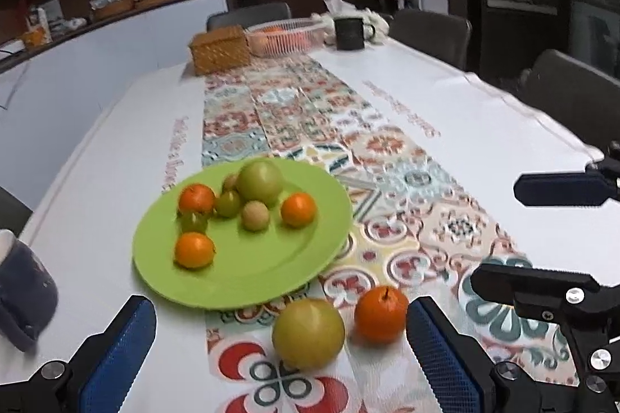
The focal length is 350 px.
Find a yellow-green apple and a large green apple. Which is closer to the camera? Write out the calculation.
Yellow-green apple: at (308, 332), depth ≈ 20.2 cm
Large green apple: at (259, 181), depth ≈ 34.7 cm
Comparison: 20.2 < 34.7
Closer: yellow-green apple
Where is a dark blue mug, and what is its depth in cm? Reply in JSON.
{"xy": [12, 282], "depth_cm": 23.8}
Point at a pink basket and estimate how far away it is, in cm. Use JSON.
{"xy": [287, 35], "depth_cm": 90.1}
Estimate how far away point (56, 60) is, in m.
1.334
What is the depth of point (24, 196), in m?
1.015
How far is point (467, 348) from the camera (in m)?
0.079
